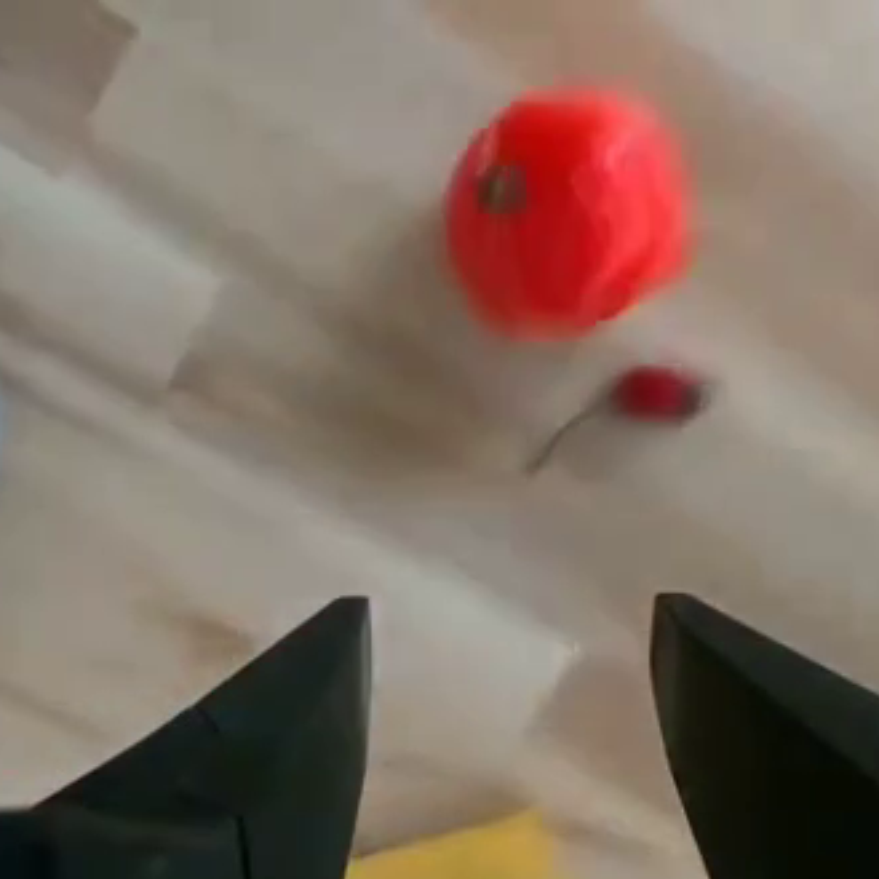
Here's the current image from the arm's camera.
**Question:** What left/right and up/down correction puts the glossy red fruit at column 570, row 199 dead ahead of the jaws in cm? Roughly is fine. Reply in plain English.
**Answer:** Jog 2 cm to the right and 5 cm up.

